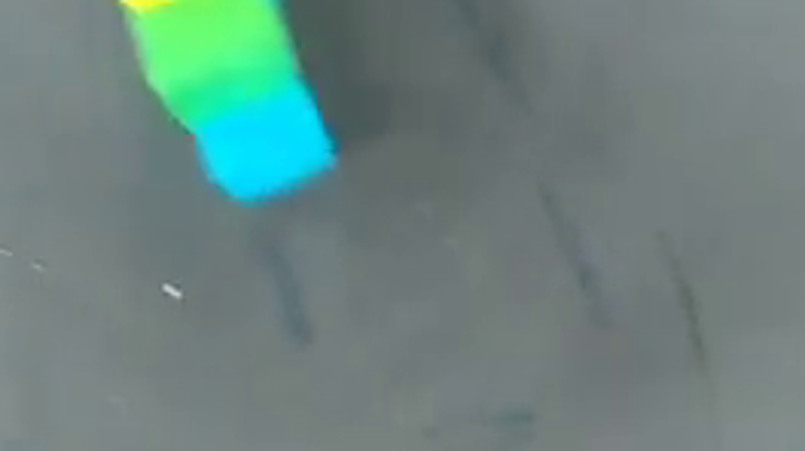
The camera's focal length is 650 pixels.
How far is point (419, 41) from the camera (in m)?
0.186
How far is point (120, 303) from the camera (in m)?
0.182
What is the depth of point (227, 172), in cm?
15.8
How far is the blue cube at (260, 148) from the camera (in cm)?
16.2
